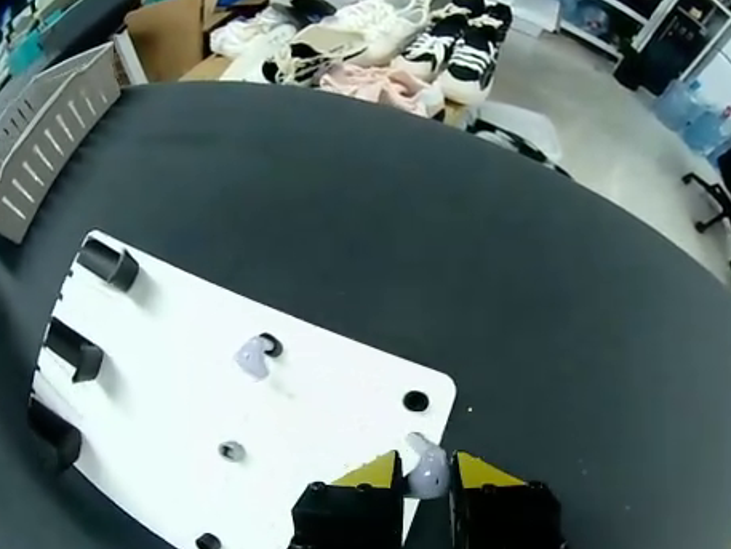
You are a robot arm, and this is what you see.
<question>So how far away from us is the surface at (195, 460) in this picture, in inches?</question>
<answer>6 inches.</answer>
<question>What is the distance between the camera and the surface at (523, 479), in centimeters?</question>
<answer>15 centimeters.</answer>
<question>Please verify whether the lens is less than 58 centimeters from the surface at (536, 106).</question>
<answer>No.</answer>
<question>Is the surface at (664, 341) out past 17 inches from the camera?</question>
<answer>No.</answer>
